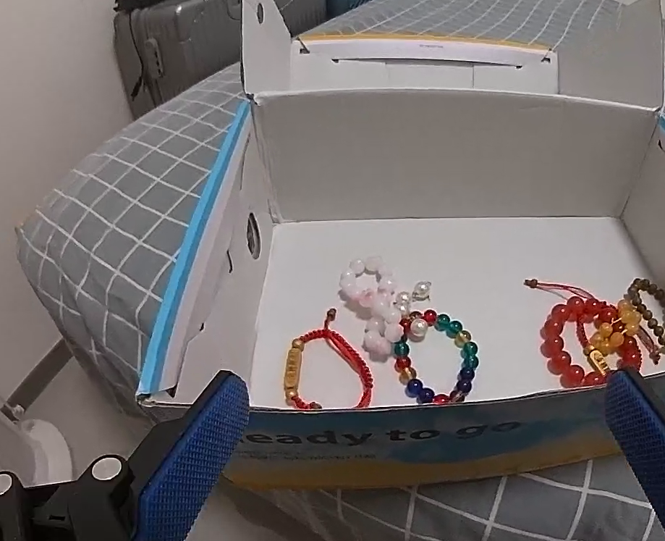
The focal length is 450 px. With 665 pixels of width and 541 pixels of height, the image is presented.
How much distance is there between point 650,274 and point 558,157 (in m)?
0.13

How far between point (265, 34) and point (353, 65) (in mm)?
173

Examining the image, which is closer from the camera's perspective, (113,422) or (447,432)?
(447,432)

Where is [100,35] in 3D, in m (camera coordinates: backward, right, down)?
(-0.757, -0.520, -0.476)

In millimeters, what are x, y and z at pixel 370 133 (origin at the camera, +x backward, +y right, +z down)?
(-321, 27, -102)

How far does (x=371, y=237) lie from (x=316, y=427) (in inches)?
9.08

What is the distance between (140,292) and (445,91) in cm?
28.9

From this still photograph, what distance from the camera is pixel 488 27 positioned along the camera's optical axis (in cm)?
83.0

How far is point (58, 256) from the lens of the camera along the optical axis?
411mm

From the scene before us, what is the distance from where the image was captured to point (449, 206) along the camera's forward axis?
1.201ft

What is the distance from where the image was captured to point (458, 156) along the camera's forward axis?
330 mm

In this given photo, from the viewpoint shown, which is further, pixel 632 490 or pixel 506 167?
pixel 506 167

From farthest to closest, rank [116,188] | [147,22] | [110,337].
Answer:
[147,22]
[116,188]
[110,337]

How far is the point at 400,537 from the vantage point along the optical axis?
237 millimetres

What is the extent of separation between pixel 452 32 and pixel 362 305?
2.454ft

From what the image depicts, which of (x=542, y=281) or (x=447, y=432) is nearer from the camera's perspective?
(x=447, y=432)

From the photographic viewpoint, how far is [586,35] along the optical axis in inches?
15.65

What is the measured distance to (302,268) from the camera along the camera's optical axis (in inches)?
13.71

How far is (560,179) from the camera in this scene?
0.34 meters

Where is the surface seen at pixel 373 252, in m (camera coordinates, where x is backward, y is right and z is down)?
(-0.354, 0.033, -0.014)

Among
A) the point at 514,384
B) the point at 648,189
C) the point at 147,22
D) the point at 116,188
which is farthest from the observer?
the point at 147,22

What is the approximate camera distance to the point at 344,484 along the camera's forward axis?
222mm

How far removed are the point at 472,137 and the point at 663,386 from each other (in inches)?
9.18
